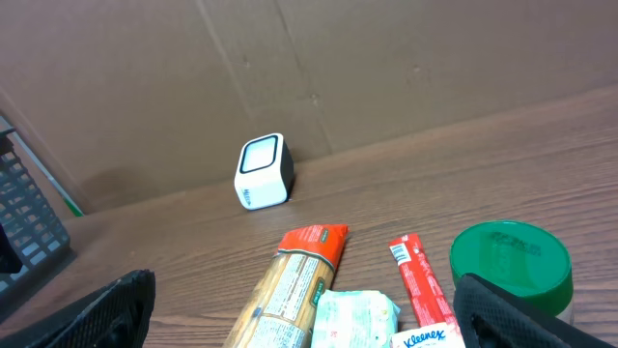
in-plane offset from the gripper's centerline to the red stick packet @ (430, 304): 10.5 cm to the right, 14.2 cm down.
